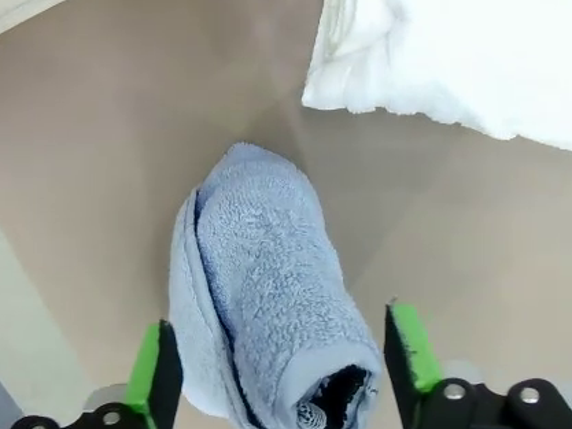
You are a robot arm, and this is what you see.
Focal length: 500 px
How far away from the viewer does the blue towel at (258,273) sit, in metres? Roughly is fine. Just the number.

0.15

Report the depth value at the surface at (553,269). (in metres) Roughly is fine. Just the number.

0.33

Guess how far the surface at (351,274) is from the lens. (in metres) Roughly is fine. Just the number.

0.32

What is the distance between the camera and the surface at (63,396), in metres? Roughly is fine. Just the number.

1.53

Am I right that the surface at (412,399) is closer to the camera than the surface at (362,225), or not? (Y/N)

Y

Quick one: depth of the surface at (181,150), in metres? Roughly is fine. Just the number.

0.28

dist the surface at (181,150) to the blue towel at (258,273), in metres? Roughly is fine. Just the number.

0.15

